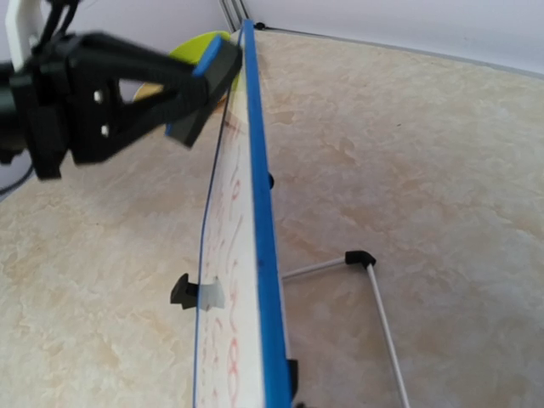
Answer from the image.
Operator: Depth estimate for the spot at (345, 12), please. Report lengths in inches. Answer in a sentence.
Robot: The spot at (345, 12) lies at roughly 25.7 in from the camera.
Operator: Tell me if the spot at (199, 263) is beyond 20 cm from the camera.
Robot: yes
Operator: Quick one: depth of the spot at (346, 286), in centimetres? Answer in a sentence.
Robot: Measured from the camera, the spot at (346, 286) is 33.6 cm away.
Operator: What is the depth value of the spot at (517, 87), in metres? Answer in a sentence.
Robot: The spot at (517, 87) appears at a camera distance of 0.436 m.
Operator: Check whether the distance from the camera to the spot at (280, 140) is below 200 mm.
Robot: no
